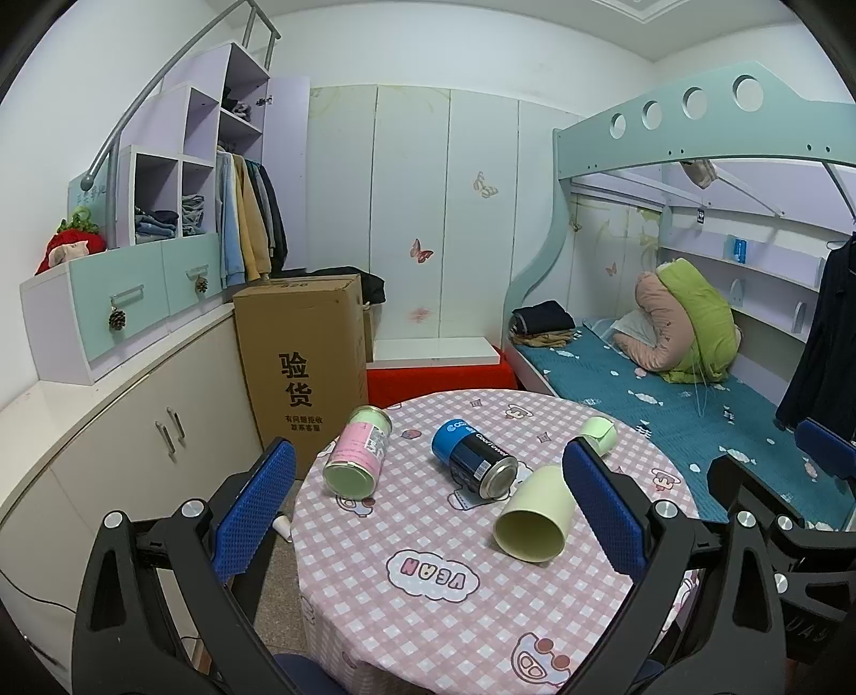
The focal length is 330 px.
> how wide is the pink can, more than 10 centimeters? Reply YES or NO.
NO.
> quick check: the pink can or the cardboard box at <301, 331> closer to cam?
pink can
